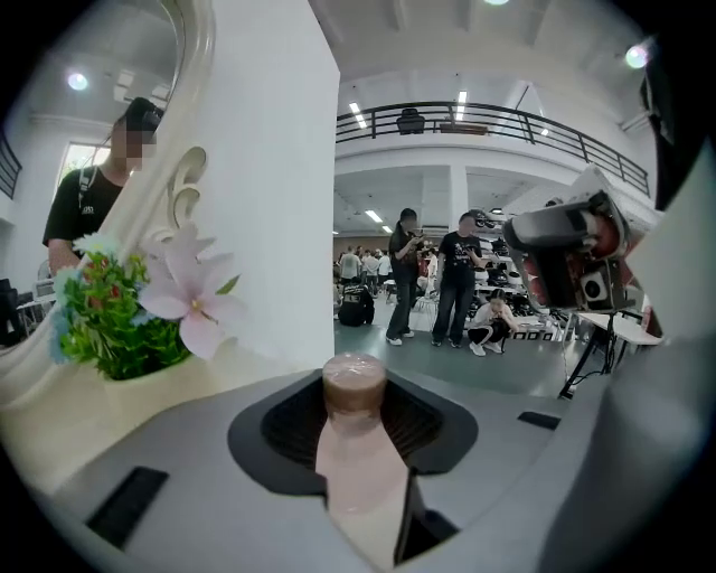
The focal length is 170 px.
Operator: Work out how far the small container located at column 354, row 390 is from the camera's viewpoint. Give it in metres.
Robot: The depth is 0.084 metres.
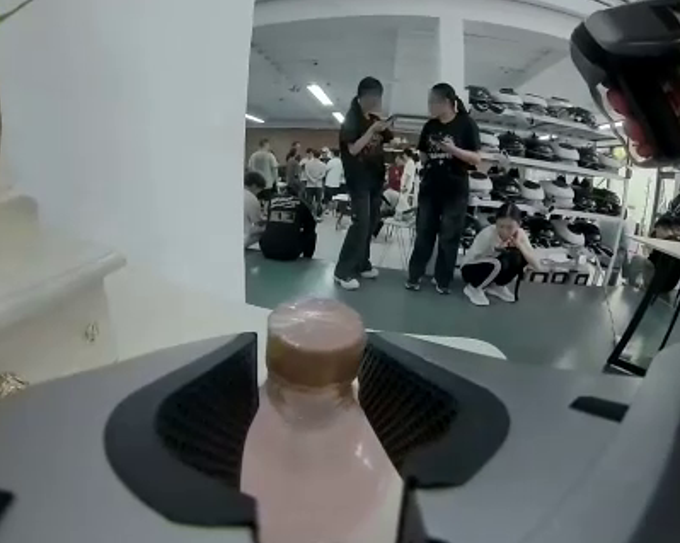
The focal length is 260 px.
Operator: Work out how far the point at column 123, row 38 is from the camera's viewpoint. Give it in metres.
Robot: The depth is 0.160 metres.
